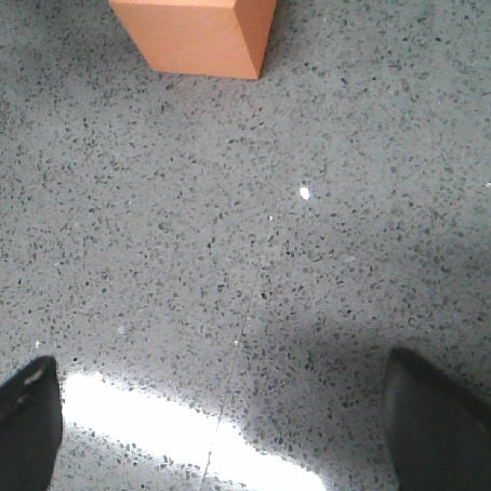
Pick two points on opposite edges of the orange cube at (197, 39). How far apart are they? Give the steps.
True size ~ 7.0 cm
Endpoints: (133, 39), (267, 39)
Size in pixels = 267 - 133 = 134 px
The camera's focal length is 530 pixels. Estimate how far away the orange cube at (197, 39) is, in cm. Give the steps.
Distance from the camera = focal length * true size / size in pixels = 530 * 7.0 / 134 = 27.7 cm
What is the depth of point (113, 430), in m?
0.263
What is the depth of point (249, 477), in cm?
24.3
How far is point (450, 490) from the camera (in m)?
0.088
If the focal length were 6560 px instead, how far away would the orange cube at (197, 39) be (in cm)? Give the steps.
Distance from the camera = focal length * true size / size in pixels = 6560 * 7.0 / 134 = 342.7 cm
